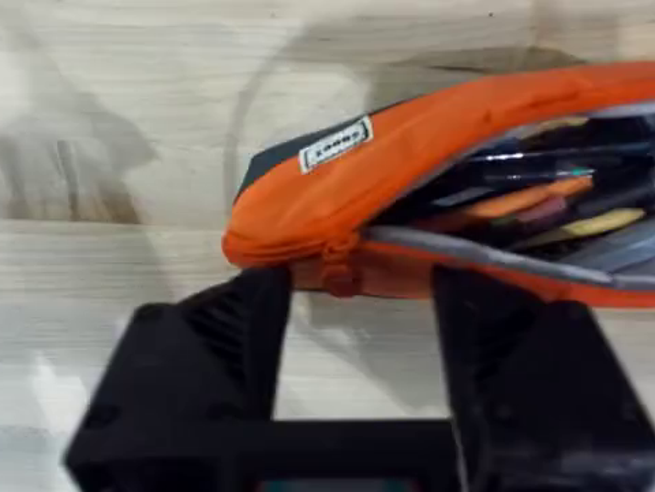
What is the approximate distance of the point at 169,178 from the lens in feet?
0.924

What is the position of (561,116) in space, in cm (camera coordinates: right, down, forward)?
(8.1, -4.5, 16.7)

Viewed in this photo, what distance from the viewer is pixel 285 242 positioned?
20.9 centimetres

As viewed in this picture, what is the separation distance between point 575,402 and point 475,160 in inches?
5.74

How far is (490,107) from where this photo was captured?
0.173 m

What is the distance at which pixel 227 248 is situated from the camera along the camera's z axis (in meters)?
0.232

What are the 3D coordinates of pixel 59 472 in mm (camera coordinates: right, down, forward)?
(-175, 148, 341)

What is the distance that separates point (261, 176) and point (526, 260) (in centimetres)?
13.1

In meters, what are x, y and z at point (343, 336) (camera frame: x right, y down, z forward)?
(0.010, 0.054, 0.298)

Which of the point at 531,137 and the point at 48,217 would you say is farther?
the point at 48,217

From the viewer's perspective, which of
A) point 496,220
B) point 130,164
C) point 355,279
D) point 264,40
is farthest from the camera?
point 130,164

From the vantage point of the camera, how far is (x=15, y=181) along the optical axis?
0.951ft

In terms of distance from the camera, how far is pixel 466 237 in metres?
0.238

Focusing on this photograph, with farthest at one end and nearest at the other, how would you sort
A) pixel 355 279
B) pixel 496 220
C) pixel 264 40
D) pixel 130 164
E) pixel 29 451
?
1. pixel 29 451
2. pixel 130 164
3. pixel 264 40
4. pixel 496 220
5. pixel 355 279

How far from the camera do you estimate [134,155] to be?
280 mm

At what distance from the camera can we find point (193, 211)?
286mm

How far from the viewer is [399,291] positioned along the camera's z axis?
221 millimetres

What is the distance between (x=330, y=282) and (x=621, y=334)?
191 millimetres

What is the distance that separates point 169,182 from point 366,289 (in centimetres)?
13.4

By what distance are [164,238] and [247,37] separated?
0.393 ft

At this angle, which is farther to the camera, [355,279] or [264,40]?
[264,40]

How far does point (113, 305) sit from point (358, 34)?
20.9 cm

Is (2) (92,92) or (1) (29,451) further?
(1) (29,451)
